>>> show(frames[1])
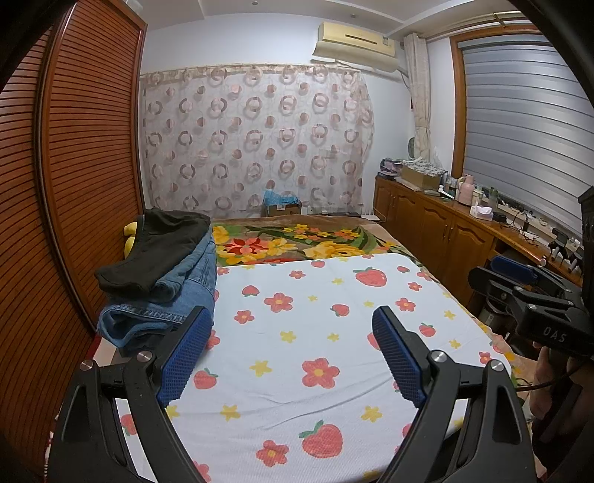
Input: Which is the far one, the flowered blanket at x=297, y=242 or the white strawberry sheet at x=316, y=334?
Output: the flowered blanket
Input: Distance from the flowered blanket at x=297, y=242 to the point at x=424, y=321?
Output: 0.98 m
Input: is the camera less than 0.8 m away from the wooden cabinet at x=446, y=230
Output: no
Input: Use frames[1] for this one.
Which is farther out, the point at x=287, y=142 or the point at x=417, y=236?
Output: the point at x=287, y=142
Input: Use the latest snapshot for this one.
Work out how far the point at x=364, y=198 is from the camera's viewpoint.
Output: 2.39 m
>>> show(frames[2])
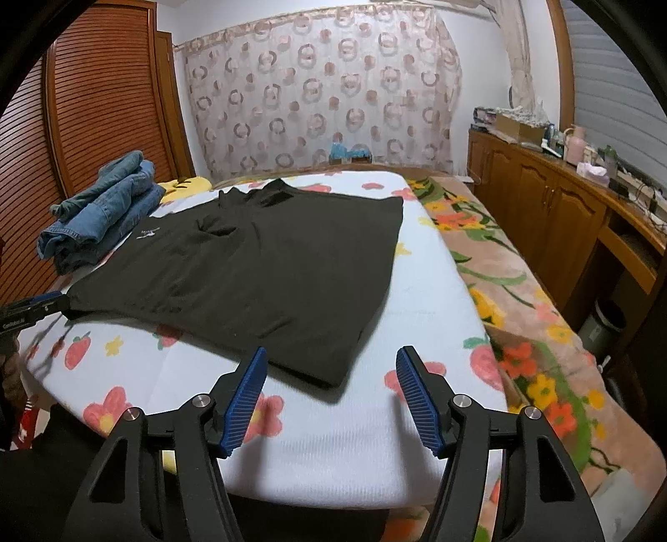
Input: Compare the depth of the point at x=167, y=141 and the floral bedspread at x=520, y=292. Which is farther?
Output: the point at x=167, y=141
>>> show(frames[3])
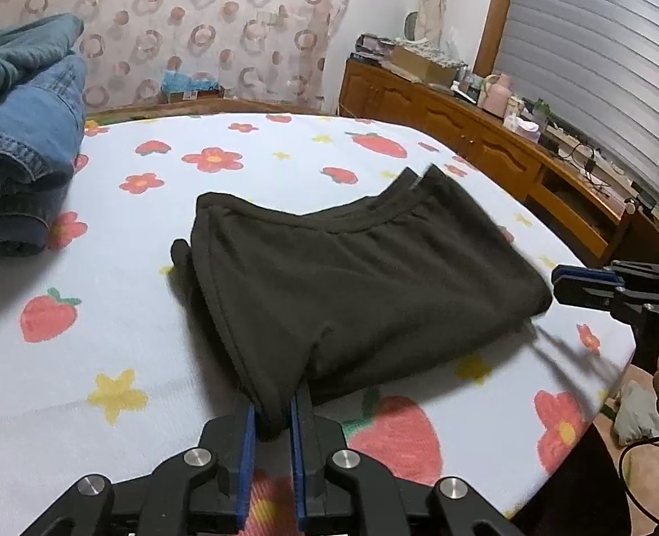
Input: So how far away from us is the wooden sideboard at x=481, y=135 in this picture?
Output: 1.43 m
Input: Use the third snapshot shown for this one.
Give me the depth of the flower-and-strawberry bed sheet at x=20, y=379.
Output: 0.10 m
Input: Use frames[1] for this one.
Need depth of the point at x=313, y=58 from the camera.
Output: 1.63 m
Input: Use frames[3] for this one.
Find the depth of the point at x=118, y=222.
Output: 0.20 m
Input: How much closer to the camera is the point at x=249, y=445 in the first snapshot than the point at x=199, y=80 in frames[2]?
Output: 1.24 m
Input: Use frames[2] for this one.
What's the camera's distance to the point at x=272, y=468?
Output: 0.10 m
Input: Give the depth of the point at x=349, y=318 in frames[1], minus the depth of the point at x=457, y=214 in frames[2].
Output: -0.48 m
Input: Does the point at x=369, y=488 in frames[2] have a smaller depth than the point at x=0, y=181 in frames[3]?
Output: yes
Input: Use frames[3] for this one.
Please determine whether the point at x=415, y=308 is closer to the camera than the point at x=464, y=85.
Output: yes
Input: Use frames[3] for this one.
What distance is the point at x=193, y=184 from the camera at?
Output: 0.25 m
